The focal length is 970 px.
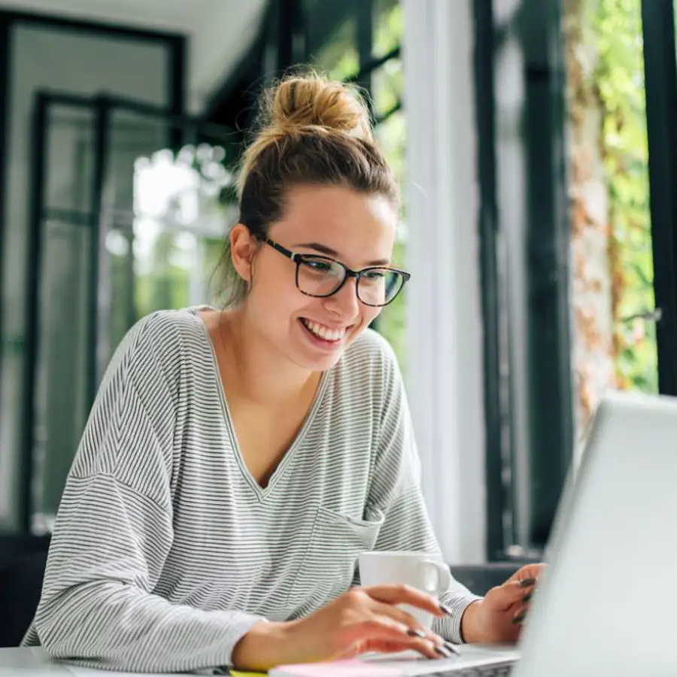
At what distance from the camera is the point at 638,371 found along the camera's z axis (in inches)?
88.7

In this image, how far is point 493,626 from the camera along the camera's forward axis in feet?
3.72

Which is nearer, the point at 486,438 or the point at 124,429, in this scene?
the point at 124,429

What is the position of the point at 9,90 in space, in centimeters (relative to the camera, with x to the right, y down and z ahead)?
(-170, -128, 498)

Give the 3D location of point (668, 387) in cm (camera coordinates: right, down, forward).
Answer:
(66, 10, 195)

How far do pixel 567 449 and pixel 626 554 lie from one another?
188cm

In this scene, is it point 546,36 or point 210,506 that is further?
point 546,36

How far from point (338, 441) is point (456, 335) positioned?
4.52ft

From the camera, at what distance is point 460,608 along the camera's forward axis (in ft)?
3.95

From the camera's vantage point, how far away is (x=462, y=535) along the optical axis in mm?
2693

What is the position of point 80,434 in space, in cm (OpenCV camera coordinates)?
(-125, 46, 467)

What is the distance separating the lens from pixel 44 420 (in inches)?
184

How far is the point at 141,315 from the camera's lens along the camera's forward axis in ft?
15.5

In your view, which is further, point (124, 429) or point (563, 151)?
point (563, 151)

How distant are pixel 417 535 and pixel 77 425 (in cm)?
358

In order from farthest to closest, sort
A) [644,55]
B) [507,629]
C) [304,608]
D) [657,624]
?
[644,55]
[304,608]
[507,629]
[657,624]

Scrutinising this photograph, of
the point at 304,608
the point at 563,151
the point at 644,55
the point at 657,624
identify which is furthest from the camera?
the point at 563,151

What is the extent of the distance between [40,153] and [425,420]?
2588 mm

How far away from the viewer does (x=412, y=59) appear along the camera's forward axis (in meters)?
2.85

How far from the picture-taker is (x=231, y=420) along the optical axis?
1.29 metres

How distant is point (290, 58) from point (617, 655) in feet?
10.7

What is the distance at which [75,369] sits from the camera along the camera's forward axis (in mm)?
4742

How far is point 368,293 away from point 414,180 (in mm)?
1548
